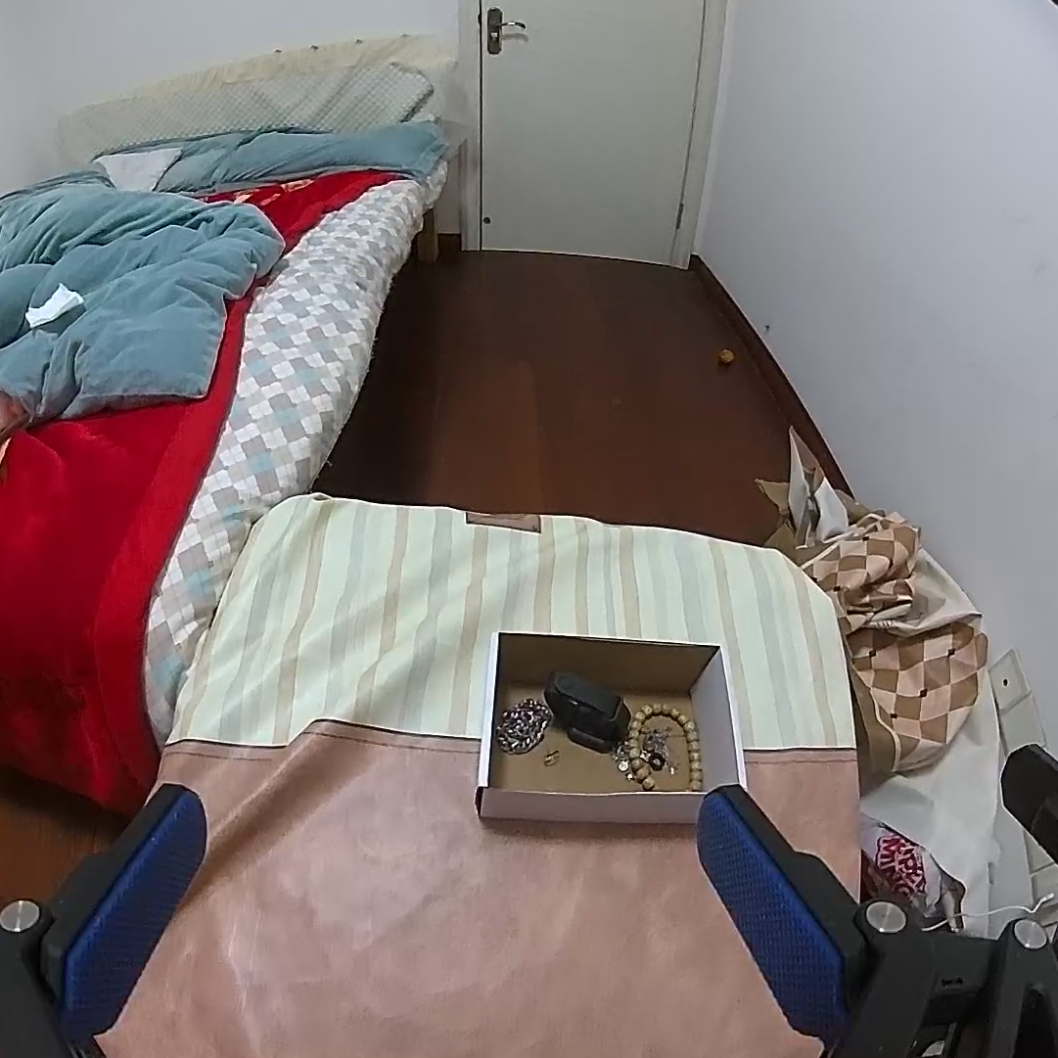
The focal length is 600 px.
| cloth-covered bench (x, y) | (405,909) |
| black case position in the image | (583,704) |
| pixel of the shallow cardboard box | (723,723) |
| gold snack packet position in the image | no gold snack packet in this image |
